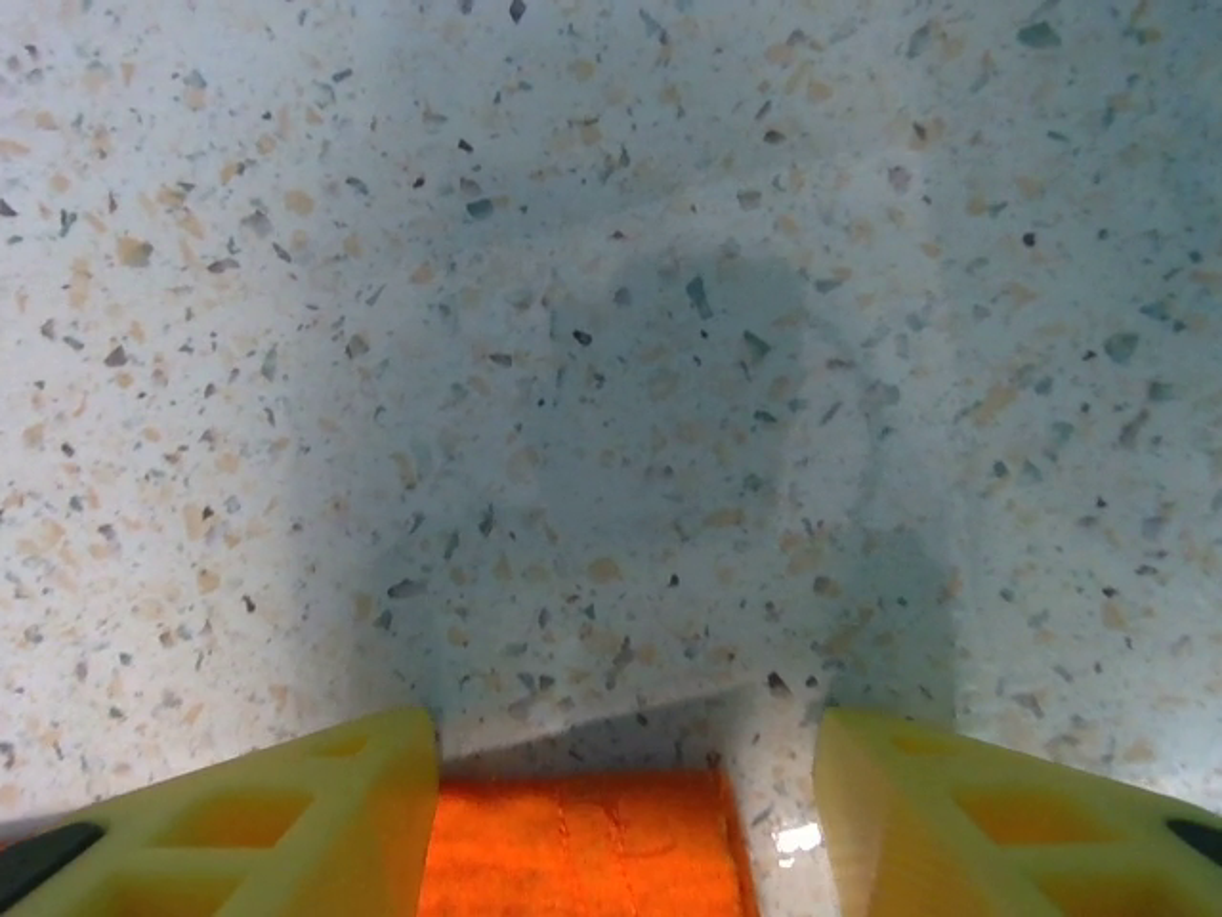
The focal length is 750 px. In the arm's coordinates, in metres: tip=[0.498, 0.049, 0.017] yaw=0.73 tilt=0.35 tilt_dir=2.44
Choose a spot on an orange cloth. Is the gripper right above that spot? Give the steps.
Orange cloth: at (617, 845)
Spot straight below the gripper: (625, 739)
Gap right in the picture ≈ -0.001 m
Gap up in the picture ≈ -0.014 m
Picture right, in the arm's axes = (cos(yaw), sin(yaw)) = (cos(0.73), sin(0.73)) = (0.745, 0.667)
Picture up, in the arm's axes = (-sin(yaw), cos(yaw)) = (-0.667, 0.745)
Move = gap right · picture right + gap up · picture up = -0.001 · (0.745, 0.667) + (-0.014) · (-0.667, 0.745) = (0.009, -0.011) m
Target = tip + move = (0.498, 0.049) + (0.009, -0.011) = (0.507, 0.038) m
Length of the move = √(0.009² + (-0.011)²) = 0.014 m
Lined up (within 0.02 m)? 0.014 < 0.02, so yes
